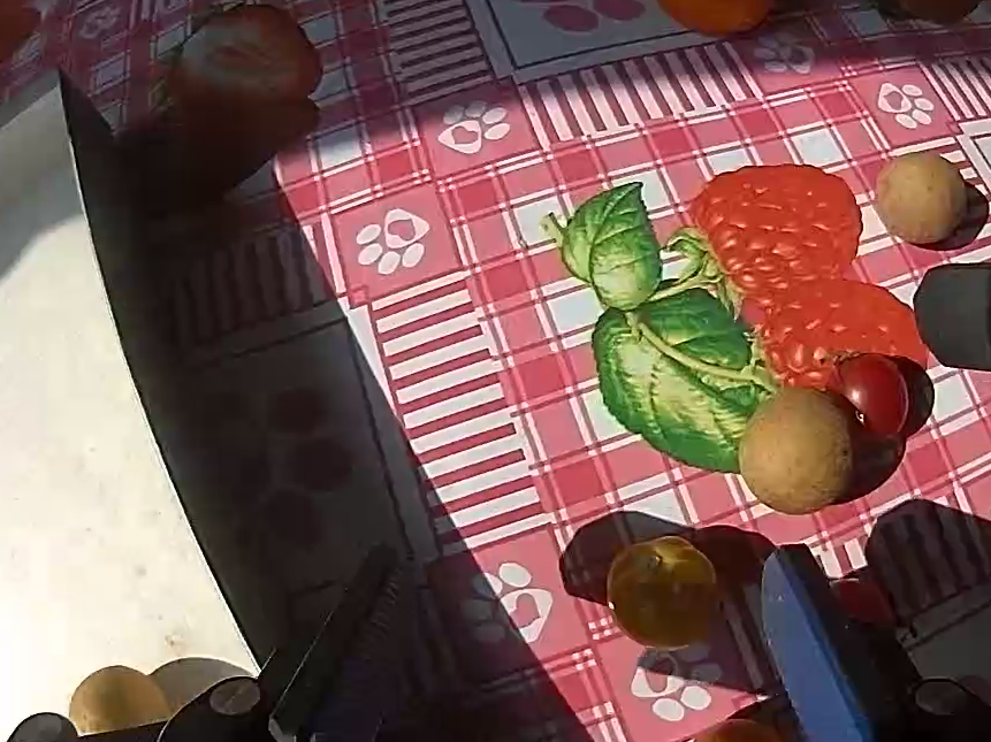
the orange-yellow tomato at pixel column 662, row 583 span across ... 2.2cm
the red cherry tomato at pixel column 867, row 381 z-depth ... 14.9cm
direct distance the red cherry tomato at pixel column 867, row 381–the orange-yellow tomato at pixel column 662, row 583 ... 6.3cm
